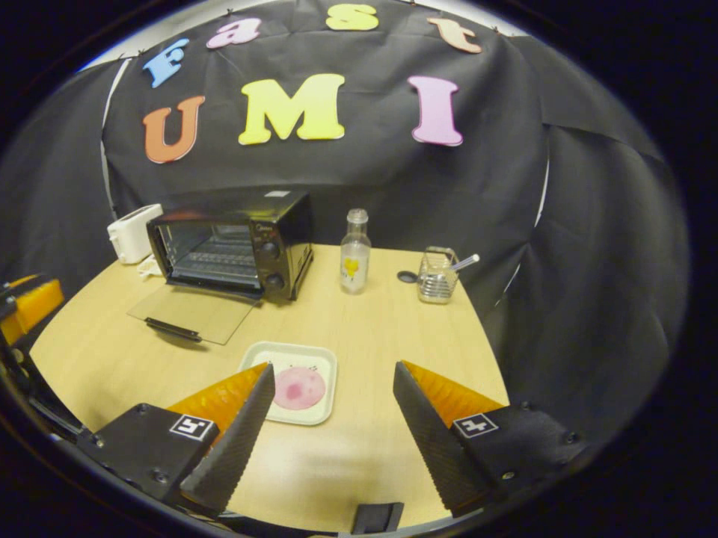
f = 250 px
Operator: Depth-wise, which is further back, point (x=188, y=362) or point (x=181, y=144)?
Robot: point (x=181, y=144)
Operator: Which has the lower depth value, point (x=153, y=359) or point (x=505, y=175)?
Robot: point (x=153, y=359)
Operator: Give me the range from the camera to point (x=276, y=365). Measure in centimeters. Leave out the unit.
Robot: 32
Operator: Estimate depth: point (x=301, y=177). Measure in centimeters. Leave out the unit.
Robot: 71
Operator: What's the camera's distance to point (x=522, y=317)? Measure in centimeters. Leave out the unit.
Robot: 74
